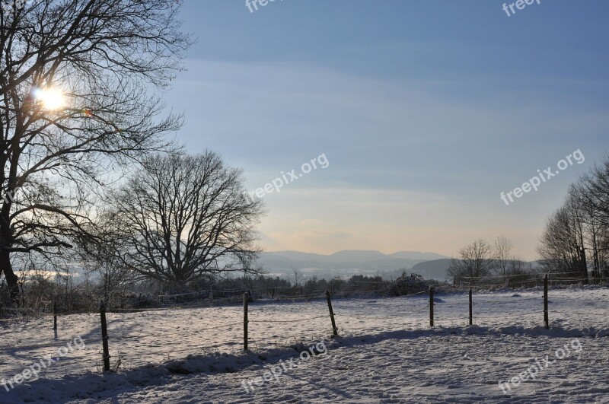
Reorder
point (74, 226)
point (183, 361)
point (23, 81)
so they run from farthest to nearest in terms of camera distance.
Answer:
point (74, 226), point (23, 81), point (183, 361)

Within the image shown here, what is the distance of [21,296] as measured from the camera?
22641mm

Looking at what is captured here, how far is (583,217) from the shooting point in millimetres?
47094

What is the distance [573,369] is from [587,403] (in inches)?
106

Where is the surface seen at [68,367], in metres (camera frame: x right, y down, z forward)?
(-4.90, 3.45, 10.94)

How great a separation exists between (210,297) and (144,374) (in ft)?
74.3

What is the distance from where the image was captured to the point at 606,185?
42.8 metres

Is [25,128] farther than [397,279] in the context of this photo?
No

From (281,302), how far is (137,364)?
20453mm

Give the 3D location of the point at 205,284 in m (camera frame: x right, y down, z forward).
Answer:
(-7.08, 5.91, 37.50)

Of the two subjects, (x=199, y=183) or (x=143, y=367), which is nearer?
(x=143, y=367)

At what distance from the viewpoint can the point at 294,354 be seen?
13242 millimetres

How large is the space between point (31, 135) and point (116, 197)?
22.0m

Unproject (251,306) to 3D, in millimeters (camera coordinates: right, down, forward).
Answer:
(-2890, 5738, 28750)

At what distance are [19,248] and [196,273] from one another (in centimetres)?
2386

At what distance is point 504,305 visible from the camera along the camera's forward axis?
22.9 m

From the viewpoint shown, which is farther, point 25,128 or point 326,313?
point 326,313

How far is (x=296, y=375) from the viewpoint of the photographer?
10836 mm

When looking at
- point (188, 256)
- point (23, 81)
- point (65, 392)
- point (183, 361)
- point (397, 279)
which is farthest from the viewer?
point (188, 256)

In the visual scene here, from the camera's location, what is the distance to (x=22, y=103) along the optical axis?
1677cm

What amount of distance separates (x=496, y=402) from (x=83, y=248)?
1622 centimetres

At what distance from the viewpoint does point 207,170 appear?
4475 centimetres

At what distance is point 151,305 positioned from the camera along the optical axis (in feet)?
103
